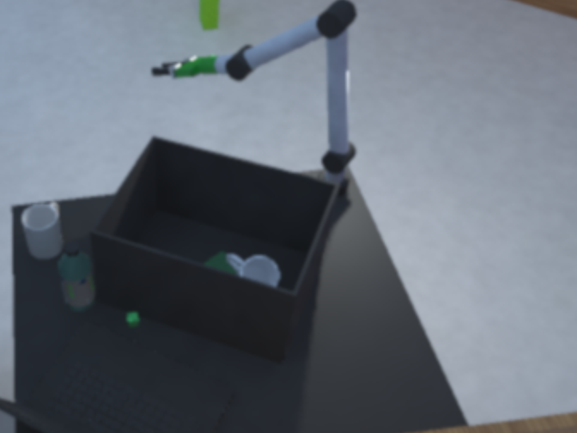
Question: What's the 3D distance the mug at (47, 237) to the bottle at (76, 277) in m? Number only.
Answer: 0.17

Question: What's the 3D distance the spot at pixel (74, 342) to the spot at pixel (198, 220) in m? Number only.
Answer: 0.43

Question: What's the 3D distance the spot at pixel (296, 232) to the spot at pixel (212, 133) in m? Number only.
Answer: 1.40

